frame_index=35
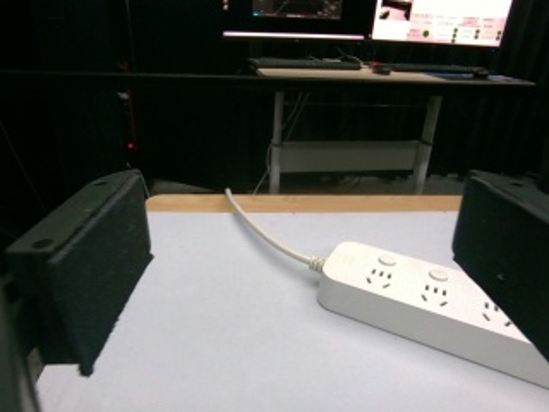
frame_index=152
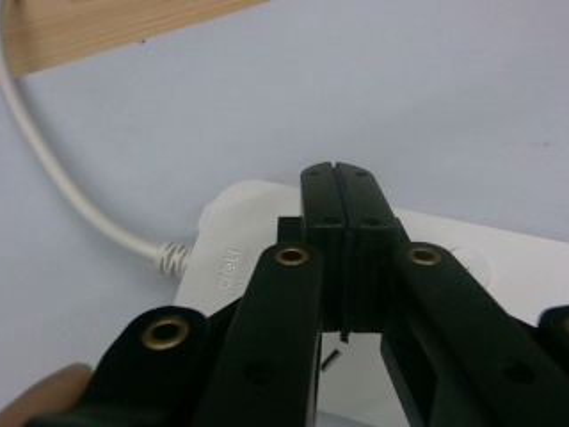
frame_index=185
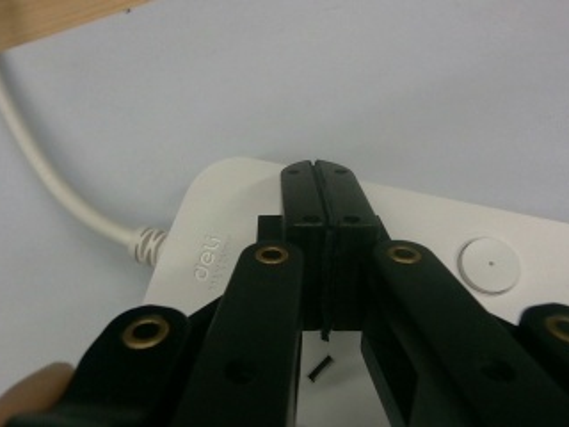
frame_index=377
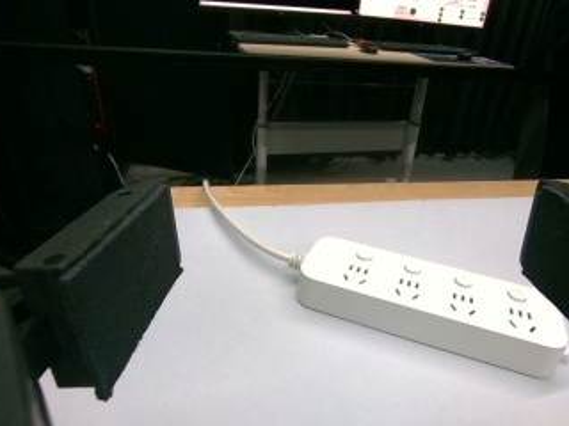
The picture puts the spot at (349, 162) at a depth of 242 cm.
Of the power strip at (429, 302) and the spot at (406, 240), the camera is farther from the spot at (406, 240).
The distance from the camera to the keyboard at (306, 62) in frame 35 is 151 cm.
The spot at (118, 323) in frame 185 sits 6 cm from the camera.
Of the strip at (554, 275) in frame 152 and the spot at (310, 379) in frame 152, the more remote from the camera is the strip at (554, 275) in frame 152.
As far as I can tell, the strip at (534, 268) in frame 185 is 10 cm from the camera.
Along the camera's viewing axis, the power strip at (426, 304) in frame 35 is 27 cm out.
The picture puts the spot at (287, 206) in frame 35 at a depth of 52 cm.
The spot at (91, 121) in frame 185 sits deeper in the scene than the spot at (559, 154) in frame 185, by 3 cm.
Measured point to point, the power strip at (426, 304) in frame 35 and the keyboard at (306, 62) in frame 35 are 140 cm apart.
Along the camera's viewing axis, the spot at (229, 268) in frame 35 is 35 cm out.
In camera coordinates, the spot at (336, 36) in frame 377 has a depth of 162 cm.
